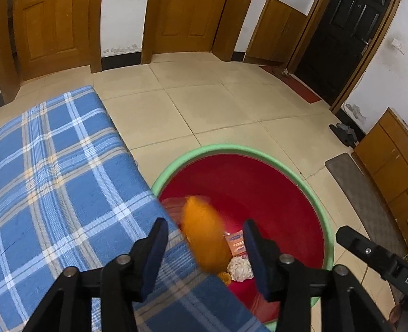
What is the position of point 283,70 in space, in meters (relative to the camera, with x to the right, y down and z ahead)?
(0.976, -1.203, 2.017)

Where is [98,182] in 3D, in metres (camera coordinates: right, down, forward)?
(-0.106, 0.016, 0.170)

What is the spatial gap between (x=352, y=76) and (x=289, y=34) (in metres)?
0.92

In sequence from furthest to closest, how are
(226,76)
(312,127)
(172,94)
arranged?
(226,76) > (312,127) > (172,94)

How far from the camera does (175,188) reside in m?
0.25

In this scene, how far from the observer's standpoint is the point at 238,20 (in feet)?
4.91

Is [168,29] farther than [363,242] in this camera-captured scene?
Yes

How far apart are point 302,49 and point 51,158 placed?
2789 mm

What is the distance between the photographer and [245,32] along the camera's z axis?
1644 millimetres

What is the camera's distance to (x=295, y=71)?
7.345 ft

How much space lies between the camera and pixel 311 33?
1.74 m

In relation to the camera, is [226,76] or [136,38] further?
[226,76]

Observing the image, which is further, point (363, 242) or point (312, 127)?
point (312, 127)

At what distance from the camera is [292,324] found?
39 millimetres

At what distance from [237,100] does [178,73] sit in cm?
54.3

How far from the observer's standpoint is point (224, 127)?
114.5 centimetres

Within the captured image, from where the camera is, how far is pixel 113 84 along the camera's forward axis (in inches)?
47.86

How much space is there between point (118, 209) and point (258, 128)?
3.862ft

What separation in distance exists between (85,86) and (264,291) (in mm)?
360

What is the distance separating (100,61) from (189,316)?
1717 millimetres

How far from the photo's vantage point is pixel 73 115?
219mm

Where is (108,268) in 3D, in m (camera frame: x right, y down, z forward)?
(-0.042, 0.043, 0.066)

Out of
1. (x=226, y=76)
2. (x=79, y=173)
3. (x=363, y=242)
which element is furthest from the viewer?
(x=226, y=76)
